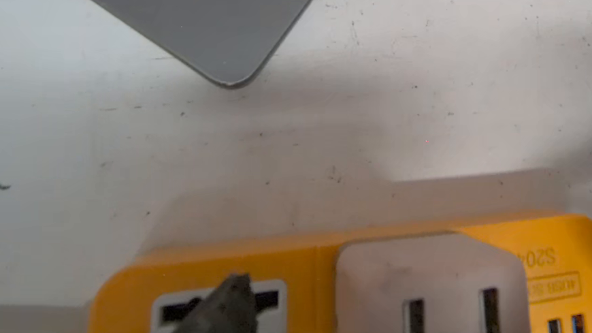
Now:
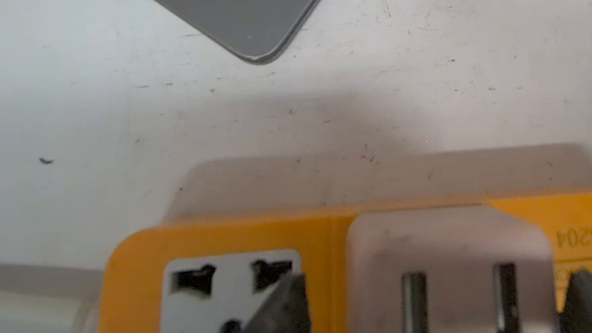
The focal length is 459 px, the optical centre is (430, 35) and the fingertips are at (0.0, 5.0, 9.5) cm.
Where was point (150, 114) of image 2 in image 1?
[117, 137]
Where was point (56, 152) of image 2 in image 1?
[14, 176]
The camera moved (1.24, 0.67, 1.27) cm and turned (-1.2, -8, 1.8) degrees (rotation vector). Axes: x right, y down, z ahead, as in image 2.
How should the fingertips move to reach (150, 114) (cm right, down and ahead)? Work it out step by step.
Match in image 1: (117, 137)
Lens distortion: small
Without the rotation = (117, 137) rotated by (1.2, 8, -1.8) degrees = (207, 127)
Parallax in x = 207 − 150 = 57 px
Pixels from centre = 207 − 430 = -223 px
Depth = (focal length × move right − pixels from centre × move ahead) / parallax = (459 × 1.24 − (-223) × 1.27) / 57 = (569.16 − (-283.21)) / 57 = 852.37 / 57 = 15.0 cm
Right of the camera ≈ -9.2 cm
Down from the camera ≈ 2.4 cm
From the fingertips = (right, down, depth) − fingertips = (-9.2, 2.4, 15.0) − (0.0, 5.0, 9.5) = (-9.2, -2.6, 5.5) cm
If I closed now, would that point be between the fingertips? no
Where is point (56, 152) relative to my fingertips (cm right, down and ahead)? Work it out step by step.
Match in image 1: (14, 176)
Lens distortion: small
Without the rotation = (14, 176) rotated by (1.2, 8, -1.8) degrees = (124, 162)
Parallax in x = 124 − 56 = 68 px
Pixels from centre = 124 − 430 = -306 px
Depth = (focal length × move right − pixels from centre × move ahead) / parallax = (459 × 1.24 − (-306) × 1.27) / 68 = (569.16 − (-388.62)) / 68 = 957.78 / 68 = 14.1 cm
Right of the camera ≈ -11.6 cm
Down from the camera ≈ 3.4 cm
From the fingertips = (right, down, depth) − fingertips = (-11.6, 3.4, 14.1) − (0.0, 5.0, 9.5) = (-11.6, -1.6, 4.6) cm
If I closed now, would that point be between the fingertips? no
